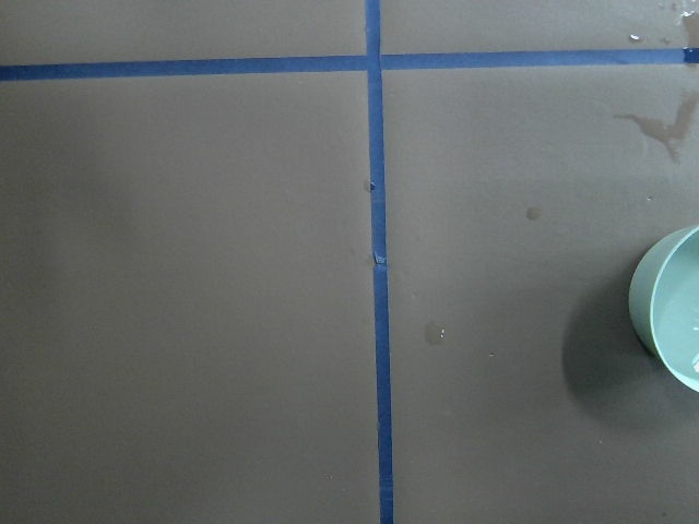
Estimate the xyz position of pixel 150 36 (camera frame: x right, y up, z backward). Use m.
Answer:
(-0.131, 0.149, -0.332)

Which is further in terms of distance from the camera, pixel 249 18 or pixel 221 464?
pixel 221 464

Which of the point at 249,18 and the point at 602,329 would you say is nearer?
the point at 249,18

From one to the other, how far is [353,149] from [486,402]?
7.86 inches

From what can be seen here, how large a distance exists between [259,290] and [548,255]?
201 mm

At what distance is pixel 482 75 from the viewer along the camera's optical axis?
0.34 m

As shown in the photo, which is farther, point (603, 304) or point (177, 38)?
point (603, 304)

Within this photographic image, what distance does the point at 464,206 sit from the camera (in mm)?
347

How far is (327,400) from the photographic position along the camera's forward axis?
1.169 ft

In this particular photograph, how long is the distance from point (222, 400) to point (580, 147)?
0.30m

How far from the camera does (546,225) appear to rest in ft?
1.15

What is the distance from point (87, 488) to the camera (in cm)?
35.7

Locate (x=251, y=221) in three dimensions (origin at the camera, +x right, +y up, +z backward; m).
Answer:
(-0.066, 0.030, -0.344)

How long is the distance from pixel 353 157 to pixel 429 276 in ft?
0.32

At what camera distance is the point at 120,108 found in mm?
335

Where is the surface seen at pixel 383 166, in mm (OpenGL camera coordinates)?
(23, 67, -343)

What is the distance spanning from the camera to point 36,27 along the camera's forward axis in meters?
0.33

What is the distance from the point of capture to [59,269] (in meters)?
0.34

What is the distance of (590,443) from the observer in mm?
364

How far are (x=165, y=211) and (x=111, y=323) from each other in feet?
0.28

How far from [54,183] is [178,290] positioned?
0.355 feet
